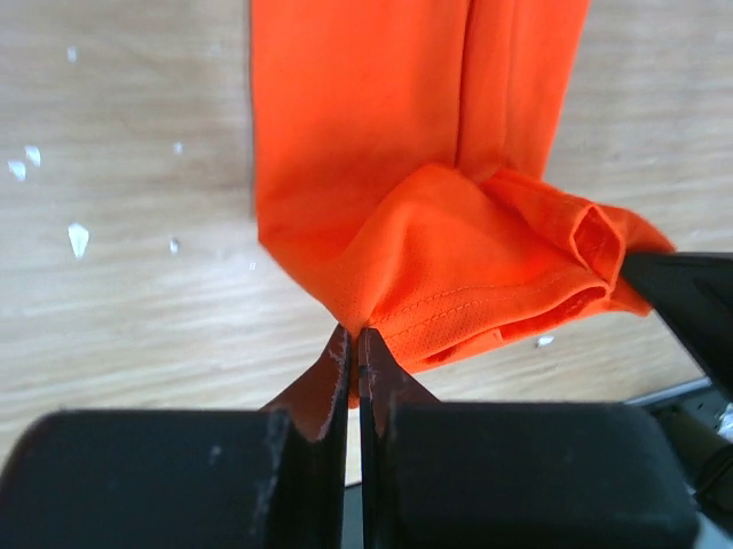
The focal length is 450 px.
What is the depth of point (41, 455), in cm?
3.1
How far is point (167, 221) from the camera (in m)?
0.246
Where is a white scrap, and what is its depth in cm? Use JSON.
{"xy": [77, 231], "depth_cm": 23.3}
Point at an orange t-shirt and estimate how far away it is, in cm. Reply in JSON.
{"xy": [408, 113], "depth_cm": 27.1}
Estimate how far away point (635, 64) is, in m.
0.319
